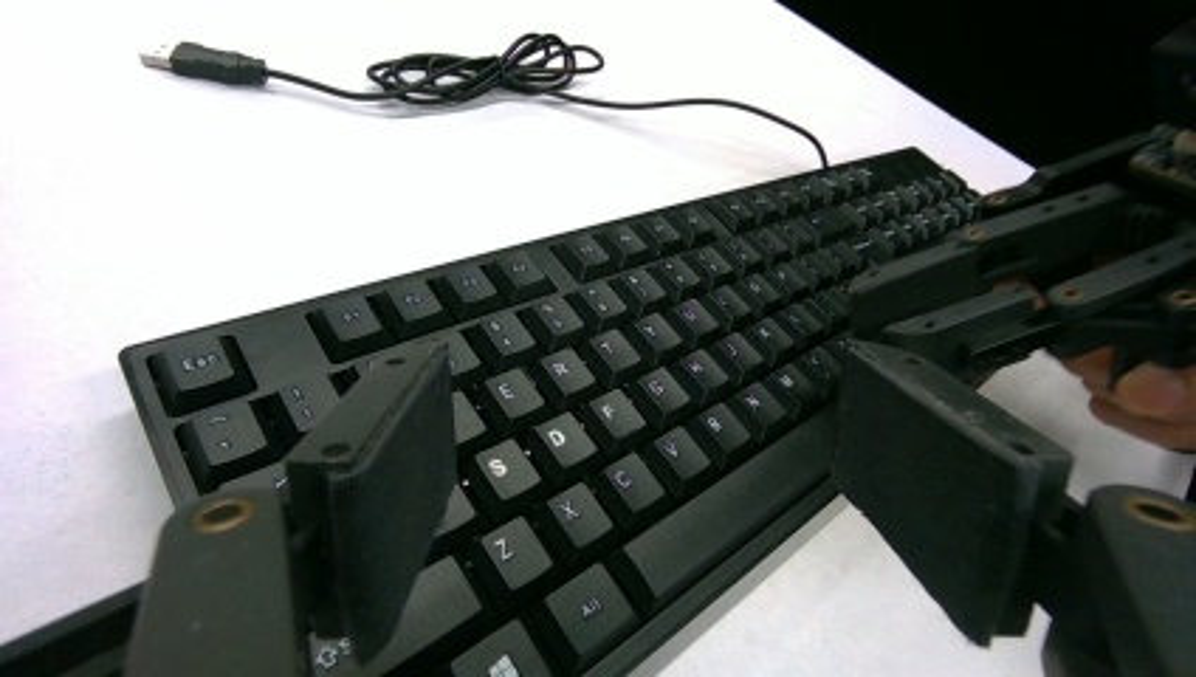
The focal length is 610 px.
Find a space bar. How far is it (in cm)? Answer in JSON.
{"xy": [658, 565], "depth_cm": 15.2}
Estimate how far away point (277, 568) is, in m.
0.057
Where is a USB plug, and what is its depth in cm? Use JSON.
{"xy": [187, 60], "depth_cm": 25.2}
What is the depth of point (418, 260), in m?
0.224
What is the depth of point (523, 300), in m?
0.199
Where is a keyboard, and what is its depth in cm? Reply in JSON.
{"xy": [644, 331], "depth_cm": 20.1}
